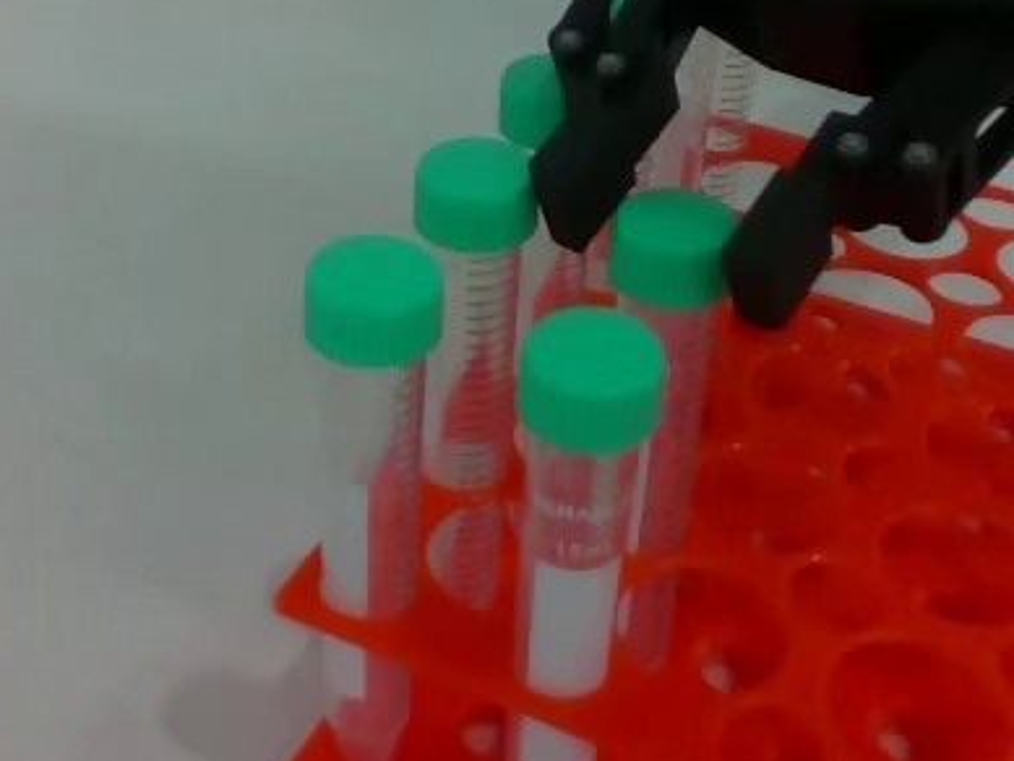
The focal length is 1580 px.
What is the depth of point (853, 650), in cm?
26.0
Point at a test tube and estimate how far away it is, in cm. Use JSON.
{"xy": [371, 287], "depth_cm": 23.2}
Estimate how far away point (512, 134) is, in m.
0.290
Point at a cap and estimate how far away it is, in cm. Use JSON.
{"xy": [593, 366], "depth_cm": 21.9}
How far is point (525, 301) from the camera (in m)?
0.305
